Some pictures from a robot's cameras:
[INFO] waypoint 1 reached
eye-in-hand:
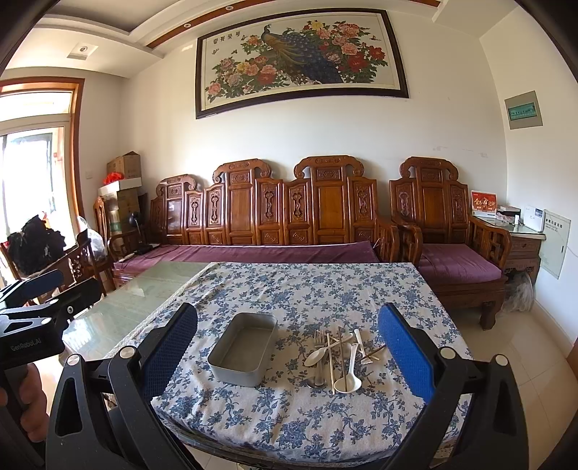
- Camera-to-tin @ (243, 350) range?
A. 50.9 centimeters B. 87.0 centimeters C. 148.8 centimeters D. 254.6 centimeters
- A
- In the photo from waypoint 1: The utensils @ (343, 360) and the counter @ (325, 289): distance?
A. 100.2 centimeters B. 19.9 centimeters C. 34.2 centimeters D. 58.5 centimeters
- C
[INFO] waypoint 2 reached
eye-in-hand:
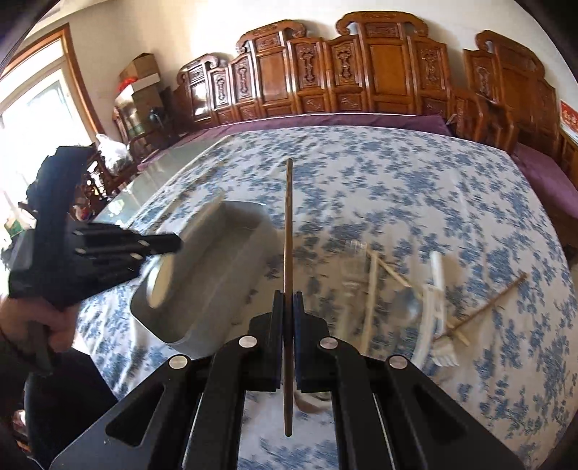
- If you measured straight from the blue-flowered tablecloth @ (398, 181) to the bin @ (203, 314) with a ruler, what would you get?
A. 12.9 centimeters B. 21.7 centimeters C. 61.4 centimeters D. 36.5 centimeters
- D
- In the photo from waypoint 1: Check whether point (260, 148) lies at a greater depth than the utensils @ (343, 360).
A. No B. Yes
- B
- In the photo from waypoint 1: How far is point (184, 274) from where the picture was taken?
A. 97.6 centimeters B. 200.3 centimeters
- A
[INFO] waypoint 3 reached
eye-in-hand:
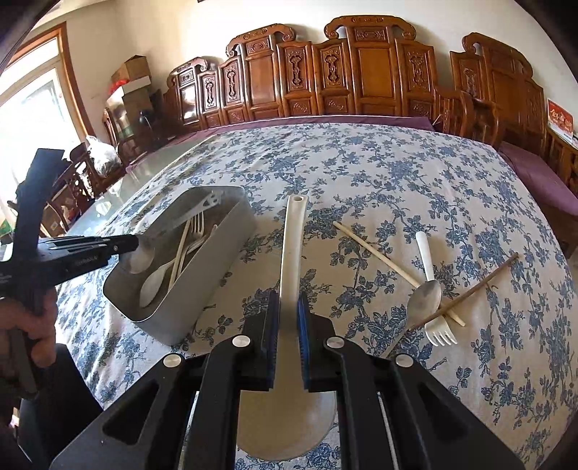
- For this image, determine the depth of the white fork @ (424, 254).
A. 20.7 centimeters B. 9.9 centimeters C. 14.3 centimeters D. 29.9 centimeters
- A
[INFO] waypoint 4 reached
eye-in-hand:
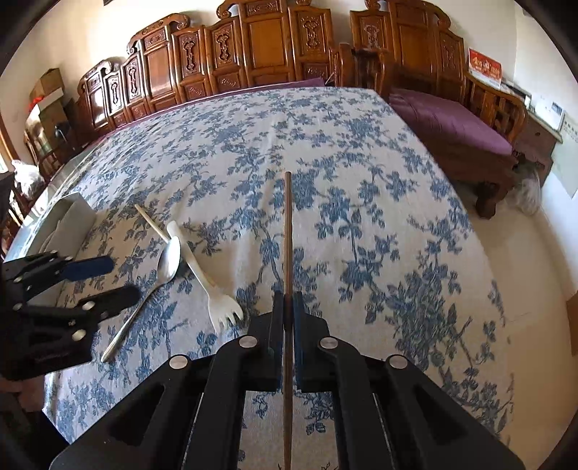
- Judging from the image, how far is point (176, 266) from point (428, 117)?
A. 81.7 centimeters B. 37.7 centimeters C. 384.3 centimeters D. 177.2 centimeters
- A
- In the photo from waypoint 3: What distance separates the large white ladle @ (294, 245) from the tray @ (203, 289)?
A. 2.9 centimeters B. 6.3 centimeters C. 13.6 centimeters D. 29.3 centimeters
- C
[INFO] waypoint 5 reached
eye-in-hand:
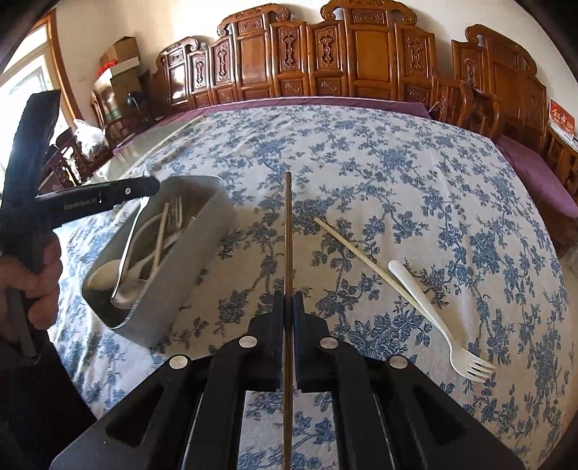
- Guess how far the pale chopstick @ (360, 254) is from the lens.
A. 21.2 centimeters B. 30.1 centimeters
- A
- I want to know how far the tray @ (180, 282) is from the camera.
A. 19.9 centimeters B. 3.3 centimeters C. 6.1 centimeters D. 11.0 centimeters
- A
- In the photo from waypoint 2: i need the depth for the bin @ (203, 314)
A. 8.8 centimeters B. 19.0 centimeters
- B
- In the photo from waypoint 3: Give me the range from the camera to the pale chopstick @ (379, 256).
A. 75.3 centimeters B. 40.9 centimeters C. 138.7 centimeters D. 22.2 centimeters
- D
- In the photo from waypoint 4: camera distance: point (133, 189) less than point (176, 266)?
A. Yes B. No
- B
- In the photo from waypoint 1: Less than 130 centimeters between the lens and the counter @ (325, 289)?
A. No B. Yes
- B
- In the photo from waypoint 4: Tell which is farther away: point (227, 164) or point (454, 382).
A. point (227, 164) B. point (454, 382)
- A
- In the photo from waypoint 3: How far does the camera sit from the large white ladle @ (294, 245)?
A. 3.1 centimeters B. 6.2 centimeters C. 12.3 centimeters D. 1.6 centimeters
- C
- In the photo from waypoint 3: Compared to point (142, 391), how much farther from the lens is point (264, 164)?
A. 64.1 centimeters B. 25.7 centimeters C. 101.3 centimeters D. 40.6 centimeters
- D
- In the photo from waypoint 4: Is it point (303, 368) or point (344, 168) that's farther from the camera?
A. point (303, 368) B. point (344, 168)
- B
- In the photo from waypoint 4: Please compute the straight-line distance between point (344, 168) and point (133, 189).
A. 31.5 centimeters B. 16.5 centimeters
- A
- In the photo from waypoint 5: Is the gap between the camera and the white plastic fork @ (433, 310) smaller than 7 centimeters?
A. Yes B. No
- B
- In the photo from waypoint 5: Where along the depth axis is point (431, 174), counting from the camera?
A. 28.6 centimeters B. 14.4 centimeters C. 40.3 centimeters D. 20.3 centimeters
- A
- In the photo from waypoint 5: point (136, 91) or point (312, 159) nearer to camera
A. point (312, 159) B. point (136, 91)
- A
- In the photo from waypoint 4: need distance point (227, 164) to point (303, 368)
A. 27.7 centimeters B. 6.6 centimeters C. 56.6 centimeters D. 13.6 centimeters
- A
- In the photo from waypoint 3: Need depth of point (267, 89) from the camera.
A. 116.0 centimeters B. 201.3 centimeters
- A
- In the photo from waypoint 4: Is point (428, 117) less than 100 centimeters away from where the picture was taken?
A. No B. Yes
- B
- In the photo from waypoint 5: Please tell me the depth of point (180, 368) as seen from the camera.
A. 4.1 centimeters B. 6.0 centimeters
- B
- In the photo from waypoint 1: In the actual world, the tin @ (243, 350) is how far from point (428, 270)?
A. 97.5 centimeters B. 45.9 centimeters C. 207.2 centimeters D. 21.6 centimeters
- A
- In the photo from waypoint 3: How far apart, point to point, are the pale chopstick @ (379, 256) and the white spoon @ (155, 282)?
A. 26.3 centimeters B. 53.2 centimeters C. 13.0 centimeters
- A
